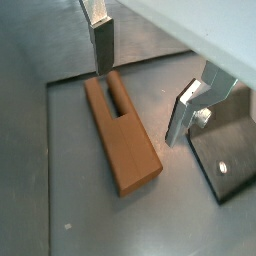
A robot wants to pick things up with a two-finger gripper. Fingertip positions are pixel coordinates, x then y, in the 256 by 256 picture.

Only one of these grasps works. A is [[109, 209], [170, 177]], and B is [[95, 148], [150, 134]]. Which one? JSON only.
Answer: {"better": "B", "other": "slips"}

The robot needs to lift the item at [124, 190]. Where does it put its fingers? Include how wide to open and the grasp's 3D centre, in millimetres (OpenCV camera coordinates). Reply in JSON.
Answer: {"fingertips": [[92, 140], [141, 116]], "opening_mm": 83, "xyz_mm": [-11, -1, 242]}

